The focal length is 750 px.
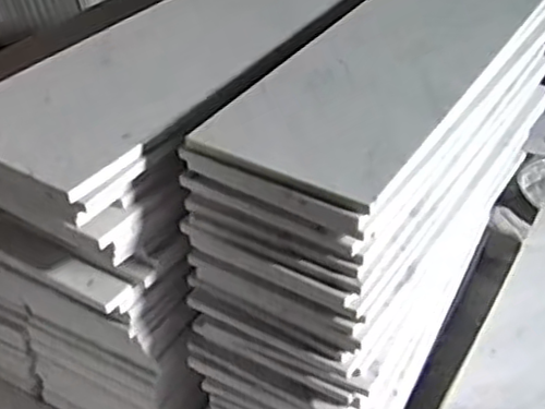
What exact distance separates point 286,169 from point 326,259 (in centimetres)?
7.2

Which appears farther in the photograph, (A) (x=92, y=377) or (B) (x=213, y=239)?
(A) (x=92, y=377)

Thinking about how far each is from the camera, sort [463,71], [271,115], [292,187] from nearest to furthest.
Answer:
1. [292,187]
2. [271,115]
3. [463,71]

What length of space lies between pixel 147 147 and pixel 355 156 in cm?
16.1

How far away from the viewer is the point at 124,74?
67.3cm

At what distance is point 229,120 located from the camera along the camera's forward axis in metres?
0.570

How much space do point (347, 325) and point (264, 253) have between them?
0.273 feet

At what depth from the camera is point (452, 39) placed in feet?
2.219

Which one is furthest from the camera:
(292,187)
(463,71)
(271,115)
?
(463,71)

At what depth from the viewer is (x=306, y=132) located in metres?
0.567

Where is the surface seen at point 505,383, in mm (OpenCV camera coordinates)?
(222, 171, 692)

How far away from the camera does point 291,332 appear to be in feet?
1.931

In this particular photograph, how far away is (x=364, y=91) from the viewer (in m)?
0.611

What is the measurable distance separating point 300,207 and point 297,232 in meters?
0.025

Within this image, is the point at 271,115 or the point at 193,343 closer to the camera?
the point at 271,115

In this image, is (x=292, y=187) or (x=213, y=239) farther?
(x=213, y=239)

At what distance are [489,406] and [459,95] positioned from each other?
0.946ft

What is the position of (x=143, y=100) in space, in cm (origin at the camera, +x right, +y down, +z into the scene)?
(-10.7, -8.7, 64.9)

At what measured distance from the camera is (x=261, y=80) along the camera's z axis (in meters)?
0.620

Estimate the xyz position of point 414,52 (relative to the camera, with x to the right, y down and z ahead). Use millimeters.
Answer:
(127, -136, 664)

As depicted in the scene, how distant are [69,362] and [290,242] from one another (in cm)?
32.2

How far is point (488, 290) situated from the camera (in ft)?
3.149

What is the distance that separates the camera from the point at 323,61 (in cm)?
64.6
